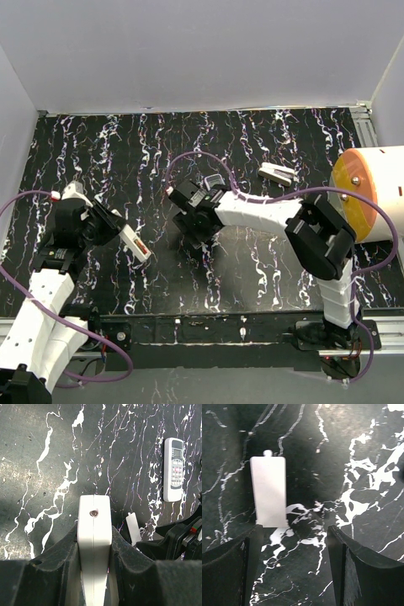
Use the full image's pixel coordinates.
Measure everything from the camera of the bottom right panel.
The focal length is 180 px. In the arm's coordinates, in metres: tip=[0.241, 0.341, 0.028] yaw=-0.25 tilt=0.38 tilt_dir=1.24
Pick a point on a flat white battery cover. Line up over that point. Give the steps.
Flat white battery cover: pixel (268, 490)
Going straight down, the gripper lands at: (294, 520)
Error right in the picture: about -0.019 m
Error up in the picture: about 0.030 m
Picture right, in the arm's axes = (cos(yaw), sin(yaw)) = (cos(-0.25), sin(-0.25)) = (0.969, -0.247)
Picture up, in the arm's axes = (-sin(yaw), cos(yaw)) = (0.247, 0.969)
Move = error right * picture right + error up * picture up = -0.019 * (0.969, -0.247) + 0.030 * (0.247, 0.969) = (-0.011, 0.034) m
Goal = tip + move = (0.241, 0.341) + (-0.011, 0.034) = (0.230, 0.375) m
Length of the move = sqrt((-0.011)^2 + 0.034^2) = 0.036 m
Lined up before the move (within 0.02 m)? 0.036 >= 0.02, so no
